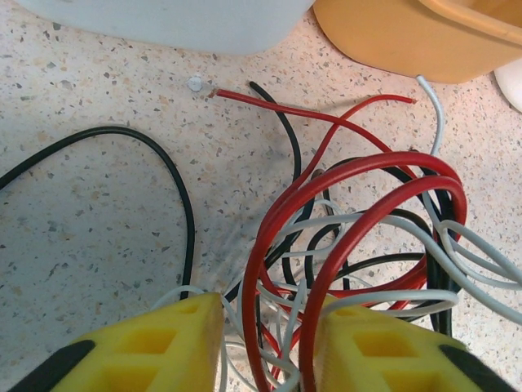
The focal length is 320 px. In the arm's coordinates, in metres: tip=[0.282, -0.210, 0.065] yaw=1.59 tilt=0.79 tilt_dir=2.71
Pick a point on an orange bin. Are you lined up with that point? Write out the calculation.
Orange bin: pixel (450, 41)
Where the gripper would land if lowered vertically: (217, 296)
Error right in the picture ≈ 0.104 m
Error up in the picture ≈ 0.126 m
Picture right, in the arm's axes = (cos(yaw), sin(yaw)) = (cos(1.59), sin(1.59)) = (-0.019, 1.000)
Picture up, in the arm's axes = (-sin(yaw), cos(yaw)) = (-1.000, -0.019)
Move = error right × picture right + error up × picture up = 0.104 × (-0.019, 1.000) + 0.126 × (-1.000, -0.019) = (-0.128, 0.102) m
Target = tip + move = (0.282, -0.210) + (-0.128, 0.102) = (0.154, -0.108) m
Length of the move = √((-0.128)² + 0.102²) = 0.164 m
Lined up (within 0.02 m)? 0.164 ≥ 0.02, so no
